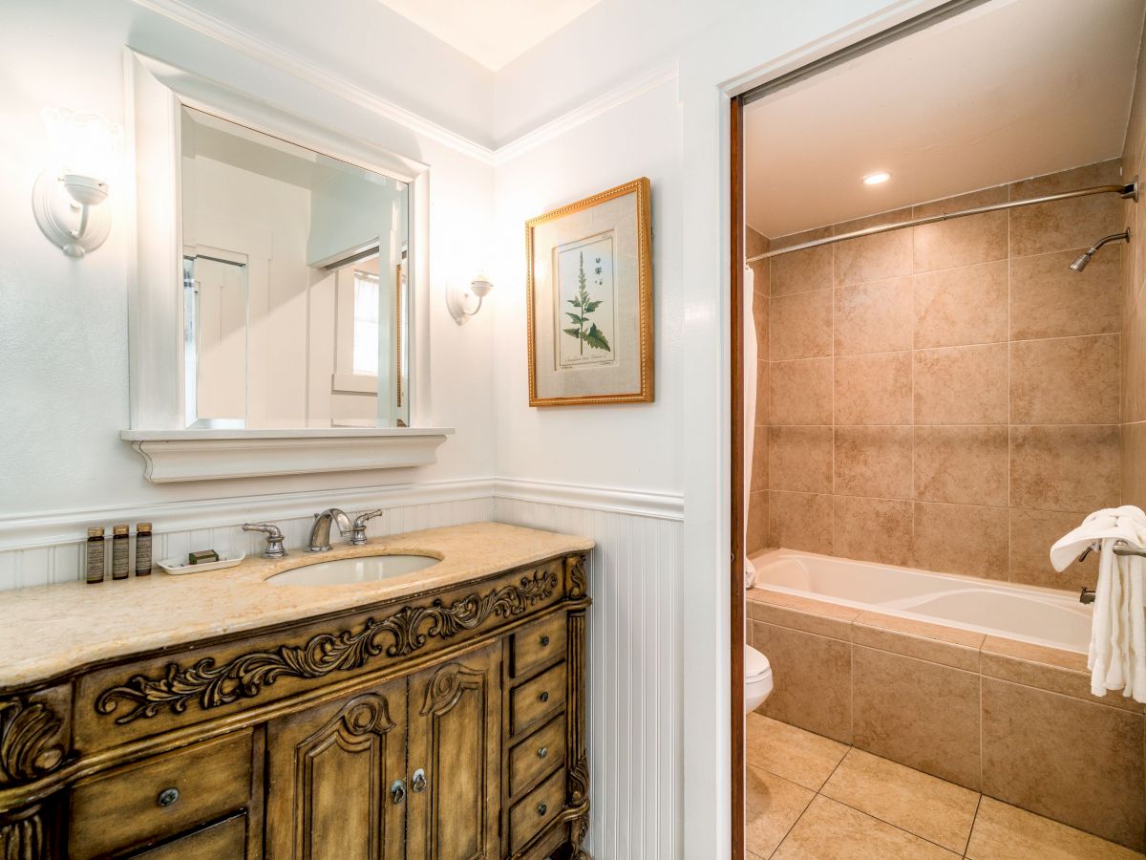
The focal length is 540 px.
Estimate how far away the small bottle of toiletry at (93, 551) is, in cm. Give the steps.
Edge pixels: (95, 527), (94, 583)
True span ≈ 12.0 cm
Span in the image = √((95 - 94)² + (583 - 527)²) = 56 px
Distance from the camera = focal length × true span / span in the image = 540 × 12.0 / 56 = 115.7 cm
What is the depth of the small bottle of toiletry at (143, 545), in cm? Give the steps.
Edge pixels: (143, 522), (143, 576)
True span ≈ 12.1 cm
Span in the image = 576 - 522 = 54 px
Distance from the camera = focal length × true span / span in the image = 540 × 12.1 / 54 = 121.0 cm
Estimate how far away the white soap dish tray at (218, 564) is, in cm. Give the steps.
Edge pixels: (159, 567), (245, 556)
True span ≈ 20.3 cm
Span in the image = √((245 - 159)² + (567 - 556)²) = 87 px
Distance from the camera = focal length × true span / span in the image = 540 × 20.3 / 87 = 126.0 cm
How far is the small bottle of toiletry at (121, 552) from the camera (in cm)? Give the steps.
Edge pixels: (120, 525), (119, 580)
True span ≈ 12.0 cm
Span in the image = √((120 - 119)² + (580 - 525)²) = 55 px
Distance from the camera = focal length × true span / span in the image = 540 × 12.0 / 55 = 117.8 cm
